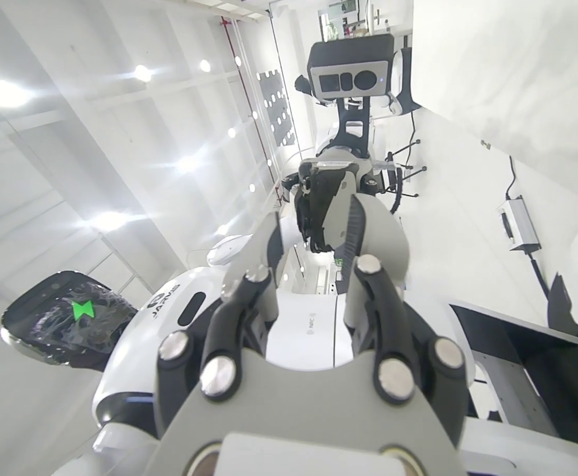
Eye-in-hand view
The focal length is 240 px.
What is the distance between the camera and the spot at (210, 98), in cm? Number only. 524.7
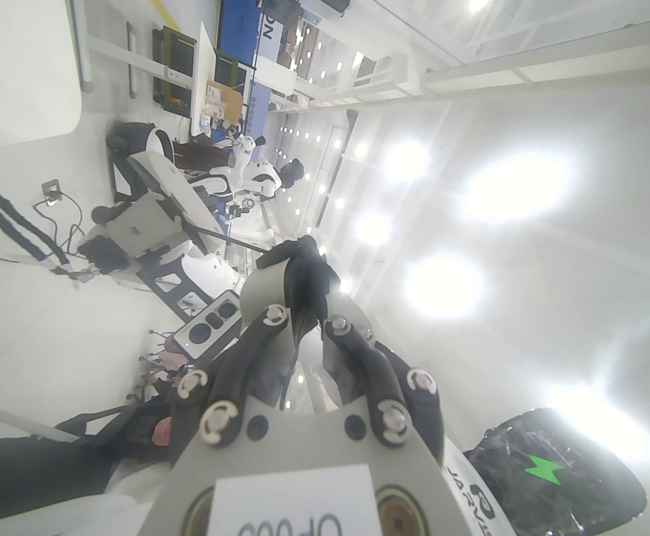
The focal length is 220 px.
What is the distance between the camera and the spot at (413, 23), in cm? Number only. 406.9
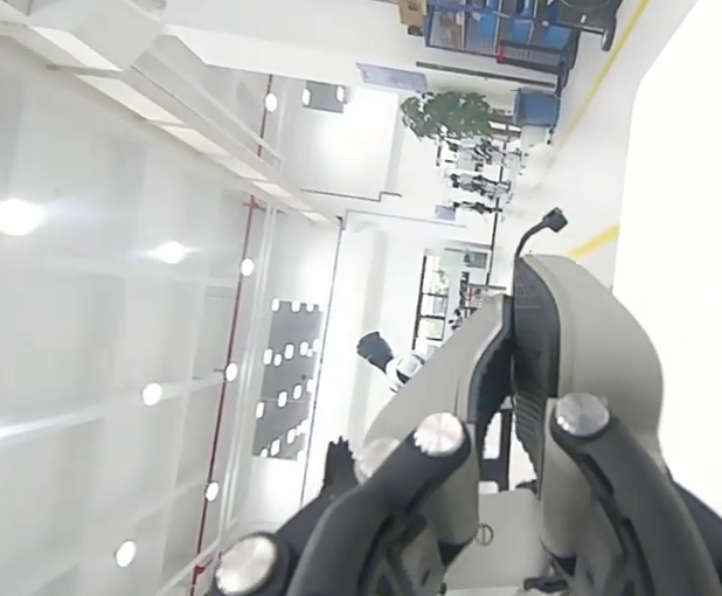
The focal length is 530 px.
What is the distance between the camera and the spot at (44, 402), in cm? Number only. 561.7
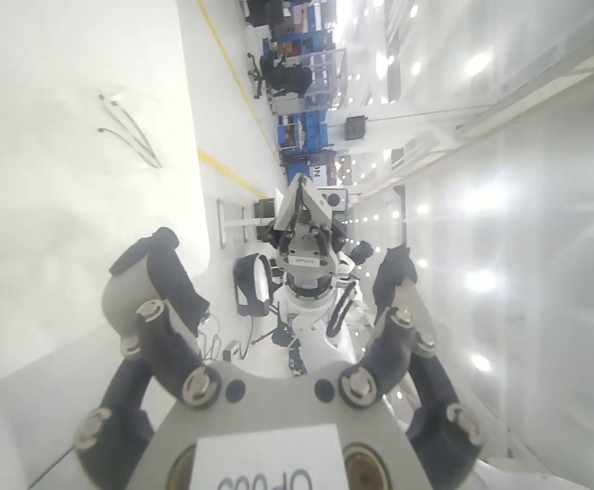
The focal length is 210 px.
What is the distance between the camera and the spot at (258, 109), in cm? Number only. 386.0
